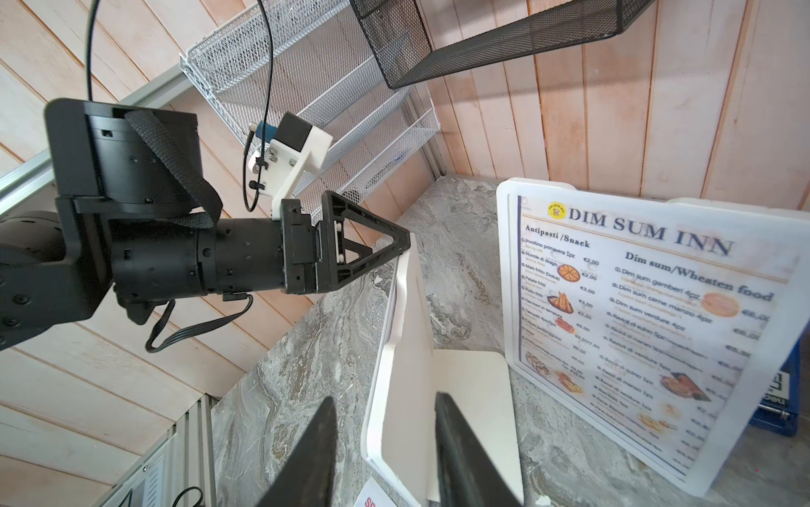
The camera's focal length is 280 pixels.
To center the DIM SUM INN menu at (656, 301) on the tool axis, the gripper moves 17.0 cm right and 2.0 cm down.
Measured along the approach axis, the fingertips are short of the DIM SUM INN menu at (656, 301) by 8.6 cm.
